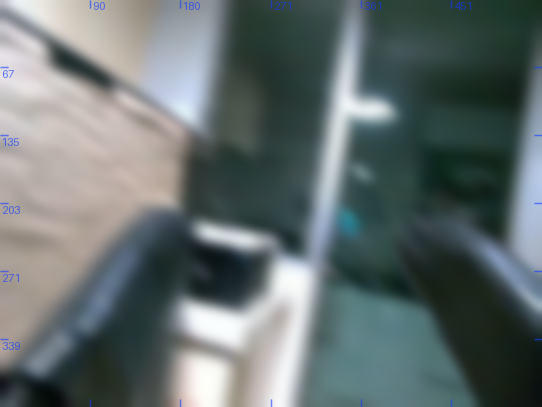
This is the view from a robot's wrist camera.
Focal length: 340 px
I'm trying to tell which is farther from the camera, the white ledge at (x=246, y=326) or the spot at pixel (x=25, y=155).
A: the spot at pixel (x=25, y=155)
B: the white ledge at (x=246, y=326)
B: the white ledge at (x=246, y=326)
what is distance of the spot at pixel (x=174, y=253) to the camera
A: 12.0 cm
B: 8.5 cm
B: 8.5 cm
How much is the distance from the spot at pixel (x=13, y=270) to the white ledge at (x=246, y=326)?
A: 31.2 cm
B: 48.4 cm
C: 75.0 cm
B: 48.4 cm
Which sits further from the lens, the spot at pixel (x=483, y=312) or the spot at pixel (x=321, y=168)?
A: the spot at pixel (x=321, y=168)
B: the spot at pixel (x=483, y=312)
A: the spot at pixel (x=321, y=168)
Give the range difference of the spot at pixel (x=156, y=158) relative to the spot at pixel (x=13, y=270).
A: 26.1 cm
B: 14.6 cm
B: 14.6 cm
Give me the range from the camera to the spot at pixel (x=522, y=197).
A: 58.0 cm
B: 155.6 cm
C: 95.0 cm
C: 95.0 cm
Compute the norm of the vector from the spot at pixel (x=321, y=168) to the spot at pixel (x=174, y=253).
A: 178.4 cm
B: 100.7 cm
B: 100.7 cm
